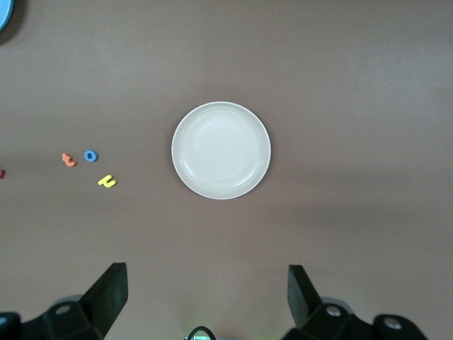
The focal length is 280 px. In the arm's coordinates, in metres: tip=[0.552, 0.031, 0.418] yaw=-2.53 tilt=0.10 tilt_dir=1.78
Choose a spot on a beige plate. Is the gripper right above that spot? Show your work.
Beige plate: at (220, 149)
Where the gripper would land: (228, 157)
Gap right in the picture ≈ -0.018 m
Gap up in the picture ≈ 0.018 m
Picture right, in the arm's axes = (cos(yaw), sin(yaw)) = (cos(-2.53), sin(-2.53)) = (-0.819, -0.574)
Picture up, in the arm's axes = (-sin(yaw), cos(yaw)) = (0.574, -0.819)
Move = gap right · picture right + gap up · picture up = -0.018 · (-0.819, -0.574) + 0.018 · (0.574, -0.819) = (0.025, -0.004) m
New position = tip + move = (0.552, 0.031) + (0.025, -0.004) = (0.577, 0.027) m
Length of the move = √(0.025² + (-0.004)²) = 0.025 m
Lined up (within 0.02 m)? 0.025 ≥ 0.02, so no
